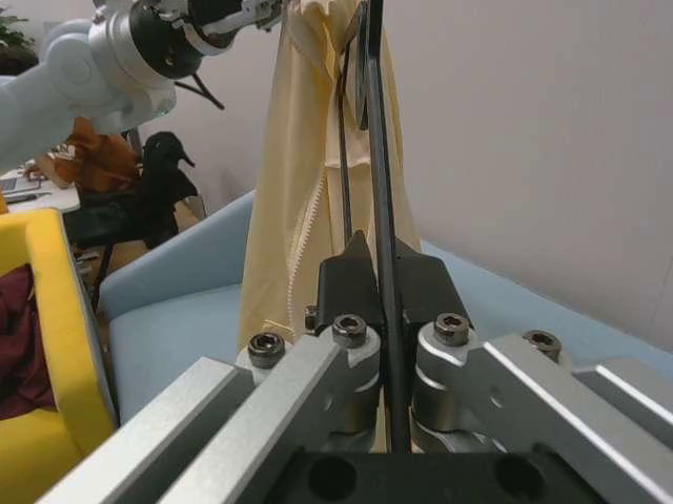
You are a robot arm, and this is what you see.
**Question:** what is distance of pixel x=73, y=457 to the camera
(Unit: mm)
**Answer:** 688 mm.

